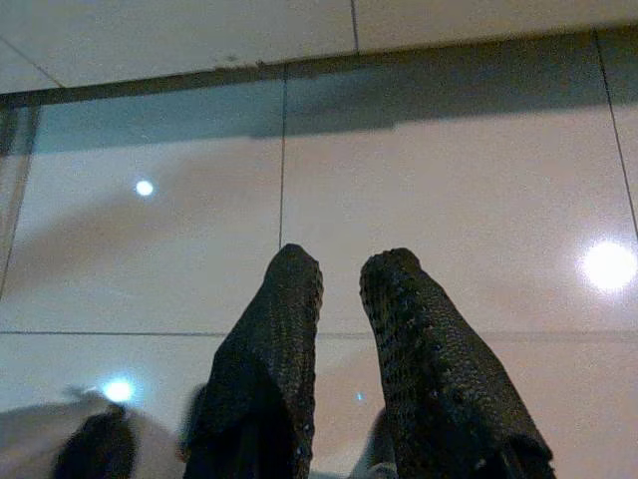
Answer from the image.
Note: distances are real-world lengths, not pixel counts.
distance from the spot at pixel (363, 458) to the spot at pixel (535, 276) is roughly fifteen inches
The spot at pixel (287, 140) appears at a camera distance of thirty inches.
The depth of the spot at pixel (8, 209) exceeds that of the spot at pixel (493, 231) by eight inches.
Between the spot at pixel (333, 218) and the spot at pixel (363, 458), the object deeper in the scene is the spot at pixel (333, 218).
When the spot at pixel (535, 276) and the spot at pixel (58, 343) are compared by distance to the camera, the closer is the spot at pixel (535, 276).
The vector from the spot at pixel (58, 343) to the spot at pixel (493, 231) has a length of thirty-two inches.
